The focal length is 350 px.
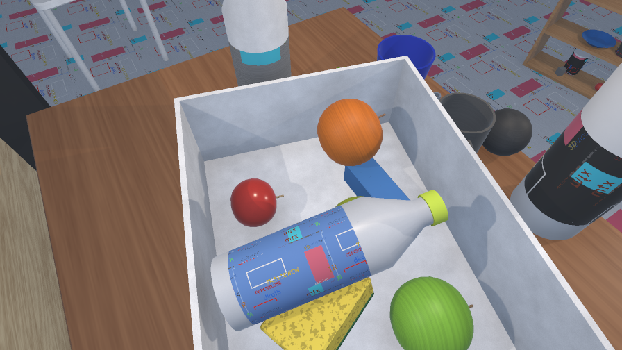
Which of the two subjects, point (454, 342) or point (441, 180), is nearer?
point (454, 342)

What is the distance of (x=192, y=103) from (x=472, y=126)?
1.246ft

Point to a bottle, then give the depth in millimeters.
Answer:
(318, 255), 282 millimeters

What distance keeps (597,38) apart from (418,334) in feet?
6.615

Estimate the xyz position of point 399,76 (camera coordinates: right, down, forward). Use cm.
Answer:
(12.1, -13.5, 48.4)

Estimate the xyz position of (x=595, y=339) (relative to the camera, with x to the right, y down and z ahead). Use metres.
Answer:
(0.216, 0.125, 0.269)

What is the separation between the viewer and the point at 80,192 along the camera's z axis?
1.597ft

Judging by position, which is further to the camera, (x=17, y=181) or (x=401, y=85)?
(x=17, y=181)

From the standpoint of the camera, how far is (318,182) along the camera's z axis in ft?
1.611

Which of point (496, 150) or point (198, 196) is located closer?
point (198, 196)

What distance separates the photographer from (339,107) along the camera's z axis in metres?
0.414

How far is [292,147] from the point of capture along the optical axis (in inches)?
20.79

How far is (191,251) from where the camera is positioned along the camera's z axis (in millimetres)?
309

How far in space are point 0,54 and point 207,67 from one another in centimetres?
98.5

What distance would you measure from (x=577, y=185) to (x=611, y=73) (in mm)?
2047

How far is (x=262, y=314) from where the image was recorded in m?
0.288

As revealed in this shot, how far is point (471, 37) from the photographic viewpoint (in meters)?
2.047

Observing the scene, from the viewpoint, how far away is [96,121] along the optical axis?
1.852ft

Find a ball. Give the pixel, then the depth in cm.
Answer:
[509,132], 47.2 cm
